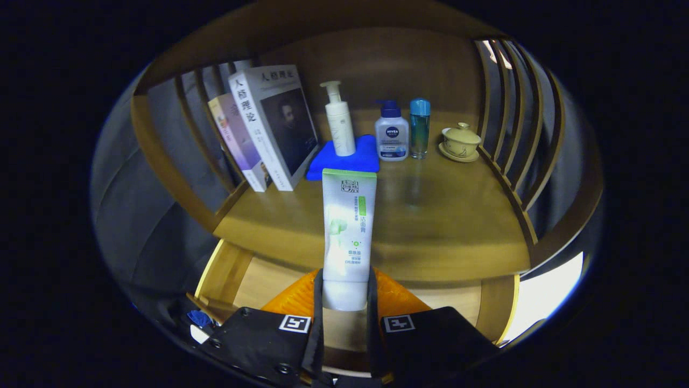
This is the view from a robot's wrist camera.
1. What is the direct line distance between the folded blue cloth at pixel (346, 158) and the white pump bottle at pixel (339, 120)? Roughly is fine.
About 0.08 m, straight-line.
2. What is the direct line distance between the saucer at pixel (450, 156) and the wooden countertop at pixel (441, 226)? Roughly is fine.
About 0.18 m, straight-line.
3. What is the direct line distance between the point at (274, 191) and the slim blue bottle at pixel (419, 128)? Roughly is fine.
About 0.30 m, straight-line.
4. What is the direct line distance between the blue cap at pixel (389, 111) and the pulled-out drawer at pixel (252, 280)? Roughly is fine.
About 0.46 m, straight-line.
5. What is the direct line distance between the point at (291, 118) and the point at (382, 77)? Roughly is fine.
About 0.21 m, straight-line.
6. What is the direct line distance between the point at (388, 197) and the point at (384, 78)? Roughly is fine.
About 0.28 m, straight-line.
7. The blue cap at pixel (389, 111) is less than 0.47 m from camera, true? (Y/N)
Y
